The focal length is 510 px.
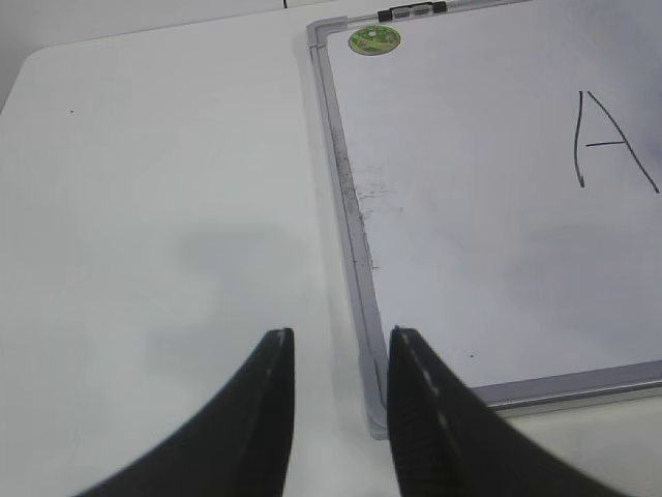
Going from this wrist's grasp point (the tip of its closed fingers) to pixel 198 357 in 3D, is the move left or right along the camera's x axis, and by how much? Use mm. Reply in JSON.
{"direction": "left", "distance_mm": 92}

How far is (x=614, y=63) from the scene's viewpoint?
0.488 metres

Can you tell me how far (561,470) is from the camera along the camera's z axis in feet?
0.218

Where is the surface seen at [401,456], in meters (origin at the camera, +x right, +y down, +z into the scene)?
(0.014, 0.045, 0.103)

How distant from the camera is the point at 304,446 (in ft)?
0.978

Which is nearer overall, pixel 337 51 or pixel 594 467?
pixel 594 467

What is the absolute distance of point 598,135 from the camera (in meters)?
0.430

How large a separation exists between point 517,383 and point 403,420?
232mm

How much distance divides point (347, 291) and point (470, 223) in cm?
10.8

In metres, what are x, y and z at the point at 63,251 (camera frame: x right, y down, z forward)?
(-0.217, 0.016, 0.415)

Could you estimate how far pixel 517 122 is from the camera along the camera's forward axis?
450 mm

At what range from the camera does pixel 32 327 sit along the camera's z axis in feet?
1.219

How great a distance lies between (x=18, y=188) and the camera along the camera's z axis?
0.467m

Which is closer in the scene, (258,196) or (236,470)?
(236,470)

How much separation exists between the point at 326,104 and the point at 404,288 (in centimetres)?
22.4

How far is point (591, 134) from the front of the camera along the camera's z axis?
43.2 centimetres

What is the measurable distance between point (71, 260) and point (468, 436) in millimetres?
403

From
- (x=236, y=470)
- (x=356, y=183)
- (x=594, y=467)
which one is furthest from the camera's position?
(x=356, y=183)

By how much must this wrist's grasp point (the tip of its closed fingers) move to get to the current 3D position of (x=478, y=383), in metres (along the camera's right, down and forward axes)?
(0.086, 0.059, 0.186)

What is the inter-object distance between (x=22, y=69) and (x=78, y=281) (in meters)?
0.345

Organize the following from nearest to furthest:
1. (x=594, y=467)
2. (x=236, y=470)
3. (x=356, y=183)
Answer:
(x=236, y=470)
(x=594, y=467)
(x=356, y=183)

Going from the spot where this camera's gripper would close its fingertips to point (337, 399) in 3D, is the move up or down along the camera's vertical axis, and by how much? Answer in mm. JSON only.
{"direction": "down", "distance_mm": 71}

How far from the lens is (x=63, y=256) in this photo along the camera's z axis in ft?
1.350

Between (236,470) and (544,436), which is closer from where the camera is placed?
(236,470)

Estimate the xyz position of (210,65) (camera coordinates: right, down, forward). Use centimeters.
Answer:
(-13.3, -18.2, 56.3)

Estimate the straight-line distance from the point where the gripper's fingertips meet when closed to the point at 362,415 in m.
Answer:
0.201

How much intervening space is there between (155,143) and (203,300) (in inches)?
7.65
